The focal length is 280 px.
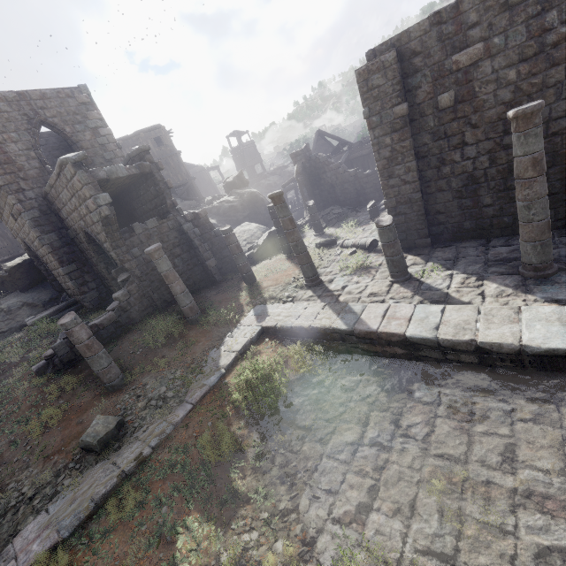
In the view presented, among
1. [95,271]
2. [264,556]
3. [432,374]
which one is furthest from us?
[95,271]

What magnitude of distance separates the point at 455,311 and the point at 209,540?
260 inches

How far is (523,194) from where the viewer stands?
646cm

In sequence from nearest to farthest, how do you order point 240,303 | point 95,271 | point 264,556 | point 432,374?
point 264,556
point 432,374
point 240,303
point 95,271

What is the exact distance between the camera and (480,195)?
9391mm

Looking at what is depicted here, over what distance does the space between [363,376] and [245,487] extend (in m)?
3.36

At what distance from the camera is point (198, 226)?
1467cm

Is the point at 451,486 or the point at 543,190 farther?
the point at 543,190

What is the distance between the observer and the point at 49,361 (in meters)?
10.1

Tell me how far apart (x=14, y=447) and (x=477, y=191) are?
617 inches

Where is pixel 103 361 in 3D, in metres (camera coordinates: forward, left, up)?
(8.58, 5.43, -2.37)

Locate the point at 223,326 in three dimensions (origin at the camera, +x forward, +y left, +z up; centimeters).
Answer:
(1069, 225, -165)

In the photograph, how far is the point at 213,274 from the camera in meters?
14.4

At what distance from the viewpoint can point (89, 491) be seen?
19.7 ft

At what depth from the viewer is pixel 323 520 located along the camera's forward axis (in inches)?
173

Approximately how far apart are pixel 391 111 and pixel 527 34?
11.3 ft

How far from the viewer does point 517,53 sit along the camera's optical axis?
24.3ft

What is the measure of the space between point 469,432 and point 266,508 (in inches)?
143

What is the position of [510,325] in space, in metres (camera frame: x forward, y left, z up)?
(5.63, -4.53, -0.84)

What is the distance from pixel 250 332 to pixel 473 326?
6264 mm

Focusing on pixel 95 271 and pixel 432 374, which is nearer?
pixel 432 374

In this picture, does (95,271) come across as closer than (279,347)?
No

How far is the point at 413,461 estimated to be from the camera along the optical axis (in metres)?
4.67
